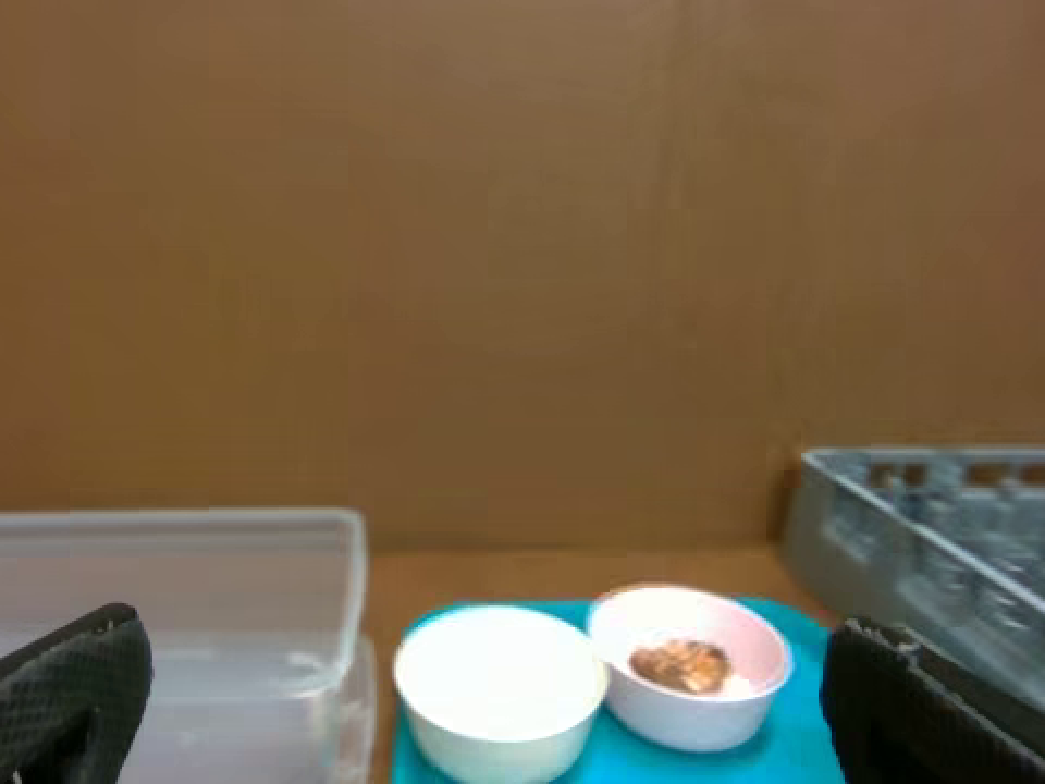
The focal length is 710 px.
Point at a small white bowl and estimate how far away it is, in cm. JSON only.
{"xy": [645, 617], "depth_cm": 48.2}
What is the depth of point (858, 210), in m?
0.603
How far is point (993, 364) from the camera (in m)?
0.654
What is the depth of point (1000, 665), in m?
0.408
